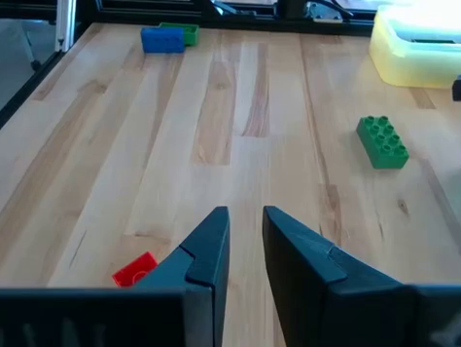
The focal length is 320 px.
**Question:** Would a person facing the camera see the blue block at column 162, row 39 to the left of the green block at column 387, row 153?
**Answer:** no

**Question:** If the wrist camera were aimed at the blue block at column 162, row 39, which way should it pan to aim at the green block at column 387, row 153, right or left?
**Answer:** right

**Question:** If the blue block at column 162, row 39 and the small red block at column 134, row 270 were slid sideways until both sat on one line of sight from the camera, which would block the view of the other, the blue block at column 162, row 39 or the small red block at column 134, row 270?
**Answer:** the small red block

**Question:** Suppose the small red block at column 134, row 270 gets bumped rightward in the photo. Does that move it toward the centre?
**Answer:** yes

